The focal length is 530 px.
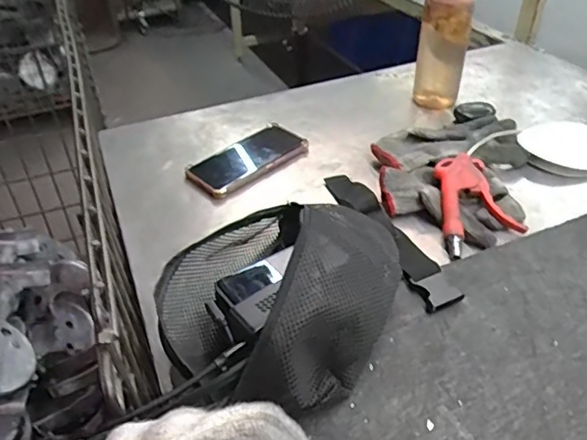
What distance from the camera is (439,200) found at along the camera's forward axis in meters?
0.610

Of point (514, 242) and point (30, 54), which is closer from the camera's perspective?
point (514, 242)

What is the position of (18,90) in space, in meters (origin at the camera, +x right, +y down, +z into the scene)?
(-1.141, -0.536, 2.208)

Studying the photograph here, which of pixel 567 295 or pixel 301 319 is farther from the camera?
pixel 567 295

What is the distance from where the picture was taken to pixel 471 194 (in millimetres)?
629

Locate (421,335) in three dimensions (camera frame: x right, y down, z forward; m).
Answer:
(0.119, 0.108, 0.496)

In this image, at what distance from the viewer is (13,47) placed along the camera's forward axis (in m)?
1.928

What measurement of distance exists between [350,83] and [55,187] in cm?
76.3

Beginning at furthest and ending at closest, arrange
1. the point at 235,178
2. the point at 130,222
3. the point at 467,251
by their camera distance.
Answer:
the point at 235,178, the point at 130,222, the point at 467,251

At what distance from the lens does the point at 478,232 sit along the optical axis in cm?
59.3

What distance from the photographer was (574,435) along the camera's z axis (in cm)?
41.3

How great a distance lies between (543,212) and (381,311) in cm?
28.1

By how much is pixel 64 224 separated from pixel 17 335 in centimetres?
47.0

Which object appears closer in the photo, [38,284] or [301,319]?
[301,319]

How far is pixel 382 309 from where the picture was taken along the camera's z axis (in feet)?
1.524

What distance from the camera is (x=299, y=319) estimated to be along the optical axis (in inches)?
16.37

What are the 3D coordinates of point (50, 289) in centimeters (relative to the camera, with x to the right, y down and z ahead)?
(-52.3, 14.9, 114.8)

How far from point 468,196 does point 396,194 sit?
8.3 centimetres

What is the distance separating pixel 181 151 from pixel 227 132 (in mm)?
85

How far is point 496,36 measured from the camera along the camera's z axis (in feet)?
3.776

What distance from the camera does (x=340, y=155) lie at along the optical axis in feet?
2.427

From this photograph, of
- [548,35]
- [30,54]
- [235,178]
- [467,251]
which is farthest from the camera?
[30,54]

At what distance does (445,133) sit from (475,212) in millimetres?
176
